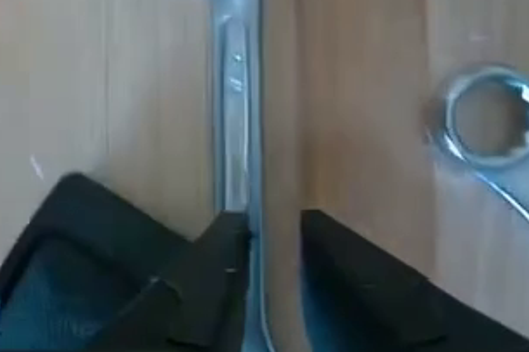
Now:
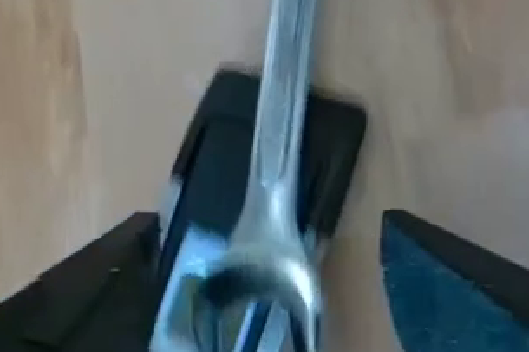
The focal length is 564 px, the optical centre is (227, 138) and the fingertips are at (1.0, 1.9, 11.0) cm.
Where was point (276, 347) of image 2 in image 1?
out of view
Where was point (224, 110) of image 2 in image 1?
[66, 225]
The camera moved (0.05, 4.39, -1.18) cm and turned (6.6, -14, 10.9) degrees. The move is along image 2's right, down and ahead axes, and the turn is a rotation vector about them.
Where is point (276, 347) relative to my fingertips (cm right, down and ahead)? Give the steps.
In image 1: out of view, so can't triangulate
Estimated depth ≈ 12.3 cm
Right of the camera = (x − centre x) × depth / focal length = (276 − 227) × 12.3 / 564 = 1.1 cm
Down from the camera = (y − centre y) × depth / focal length = (347 − 138) × 12.3 / 564 = 4.6 cm
From the fingertips = (right, down, depth) − fingertips = (1.1, 4.6, 12.3) − (1.0, 1.9, 11.0) = (0.1, 2.7, 1.3) cm
Would the fingertips close on that exact spot? no
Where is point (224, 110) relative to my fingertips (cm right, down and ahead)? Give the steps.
In image 1: (66, 225)
Lens distortion: small
With the camera's turn undone = (66, 225) rotated by (-6.6, 14, -10.9) degrees = (230, 305)
Parallax in y = 305 − 110 = 195 px
Pixels from centre = 305 − 138 = 167 px
Depth = (focal length × move down − pixels from centre × move ahead) / parallax = (564 × 4.39 − 167 × (-1.18)) / 195 = (2475.96 − (-197.06)) / 195 = 2673.02 / 195 = 13.7 cm
Right of the camera = (x − centre x) × depth / focal length = (224 − 227) × 13.7 / 564 = -0.1 cm
Down from the camera = (y − centre y) × depth / focal length = (110 − 138) × 13.7 / 564 = -0.7 cm
From the fingertips = (right, down, depth) − fingertips = (-0.1, -0.7, 13.7) − (1.0, 1.9, 11.0) = (-1.1, -2.6, 2.7) cm
Would the fingertips close on that exact spot? no
